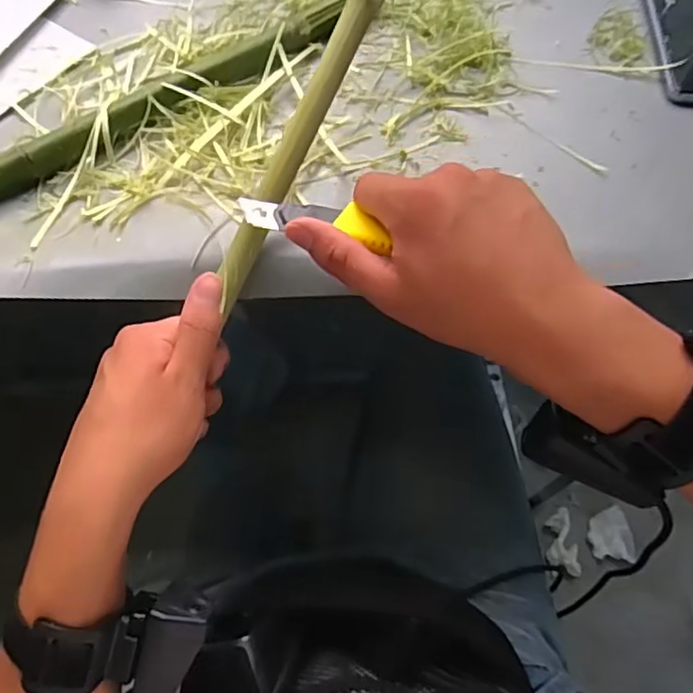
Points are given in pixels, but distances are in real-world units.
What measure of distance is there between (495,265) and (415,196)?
5.0cm

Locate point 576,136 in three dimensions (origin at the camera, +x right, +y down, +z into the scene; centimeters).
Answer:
(15.6, -14.4, 44.9)

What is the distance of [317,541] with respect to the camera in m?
0.66

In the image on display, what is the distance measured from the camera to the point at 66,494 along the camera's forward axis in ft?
0.98

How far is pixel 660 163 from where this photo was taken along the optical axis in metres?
0.44

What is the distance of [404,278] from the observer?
0.31 meters

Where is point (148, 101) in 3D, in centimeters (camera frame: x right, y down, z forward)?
(-13.4, -16.5, 41.3)

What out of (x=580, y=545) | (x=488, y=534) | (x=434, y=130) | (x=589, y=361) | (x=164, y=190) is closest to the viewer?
(x=589, y=361)

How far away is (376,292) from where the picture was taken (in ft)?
1.06

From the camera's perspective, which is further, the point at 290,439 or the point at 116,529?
the point at 290,439

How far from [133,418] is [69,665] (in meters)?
0.12

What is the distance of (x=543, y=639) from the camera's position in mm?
541

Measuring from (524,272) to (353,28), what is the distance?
0.17 m

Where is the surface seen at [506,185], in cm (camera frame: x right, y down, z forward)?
(7.8, -8.0, 32.0)

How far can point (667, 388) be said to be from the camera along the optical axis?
0.28 metres

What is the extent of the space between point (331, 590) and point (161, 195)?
29.7 cm

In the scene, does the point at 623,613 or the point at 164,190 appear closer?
the point at 164,190

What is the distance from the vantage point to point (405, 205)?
0.31m

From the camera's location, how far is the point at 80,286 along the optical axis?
35.8 centimetres

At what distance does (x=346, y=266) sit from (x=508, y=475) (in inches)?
14.71

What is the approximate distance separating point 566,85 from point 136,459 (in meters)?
0.40

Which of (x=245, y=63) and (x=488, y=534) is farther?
(x=488, y=534)

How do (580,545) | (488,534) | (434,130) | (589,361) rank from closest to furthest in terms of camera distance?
(589,361) < (434,130) < (488,534) < (580,545)
